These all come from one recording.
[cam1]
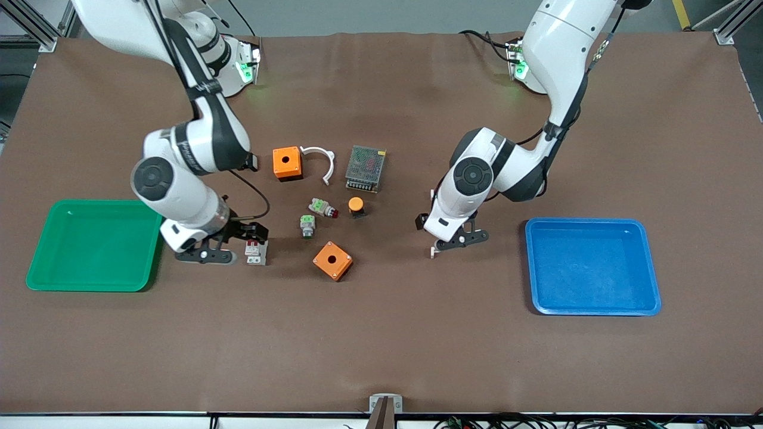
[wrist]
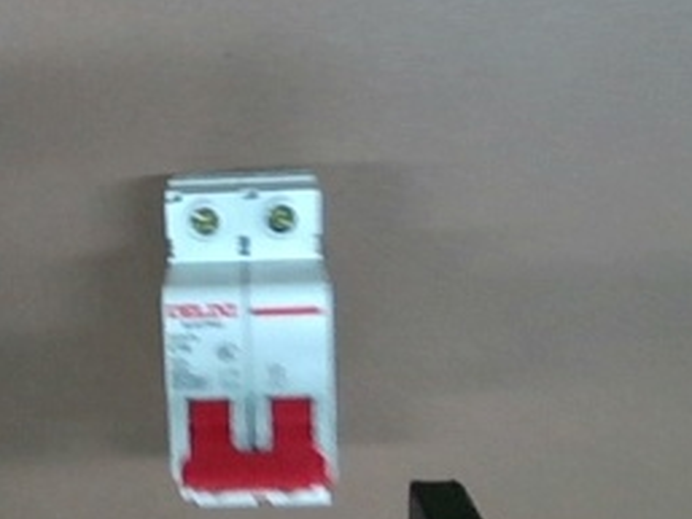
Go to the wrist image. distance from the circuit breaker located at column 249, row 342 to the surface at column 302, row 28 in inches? 3.7
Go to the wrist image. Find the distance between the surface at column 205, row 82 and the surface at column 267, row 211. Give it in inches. 2.1
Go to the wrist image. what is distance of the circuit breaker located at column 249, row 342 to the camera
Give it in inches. 9.1
